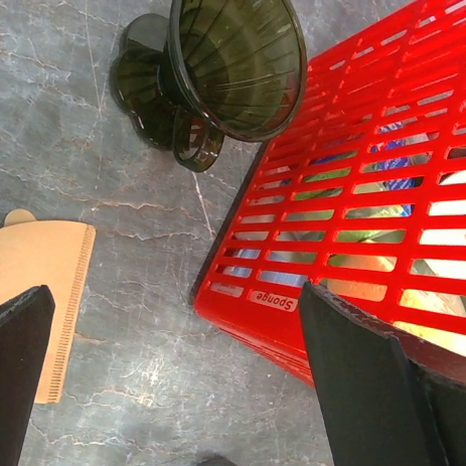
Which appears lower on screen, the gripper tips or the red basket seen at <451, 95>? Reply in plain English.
In the photo, the gripper tips appear lower than the red basket seen at <451, 95>.
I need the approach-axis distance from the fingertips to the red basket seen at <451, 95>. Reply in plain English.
123 mm or so.
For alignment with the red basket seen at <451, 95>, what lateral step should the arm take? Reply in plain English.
For the red basket seen at <451, 95>: 144 mm right.
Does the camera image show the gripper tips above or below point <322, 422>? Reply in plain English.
The gripper tips appear above point <322, 422> in the camera image.
